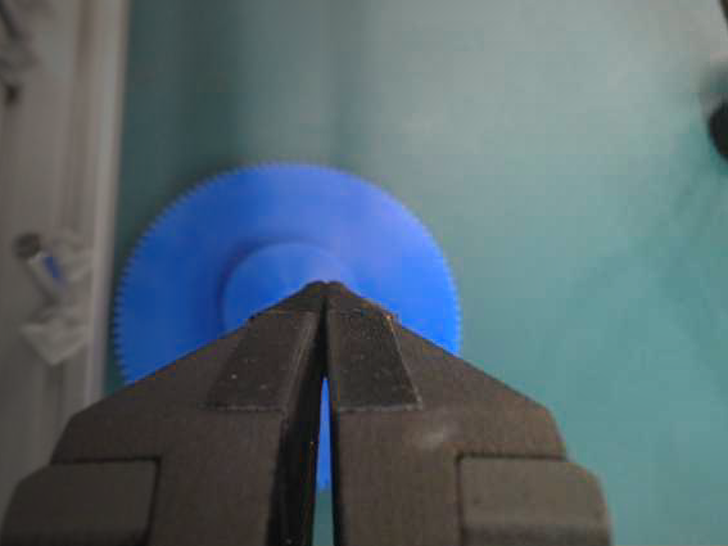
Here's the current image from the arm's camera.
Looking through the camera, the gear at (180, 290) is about 13.9 inches away.
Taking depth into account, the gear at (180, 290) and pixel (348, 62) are 6.2 inches apart.
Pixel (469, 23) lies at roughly 17.8 inches from the camera.
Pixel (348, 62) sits 16.9 inches from the camera.
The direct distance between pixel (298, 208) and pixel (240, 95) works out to 2.9 inches.
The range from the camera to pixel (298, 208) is 14.9 inches.
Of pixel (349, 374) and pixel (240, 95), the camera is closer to pixel (349, 374).
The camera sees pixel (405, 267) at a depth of 14.7 inches.
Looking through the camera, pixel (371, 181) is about 15.7 inches away.
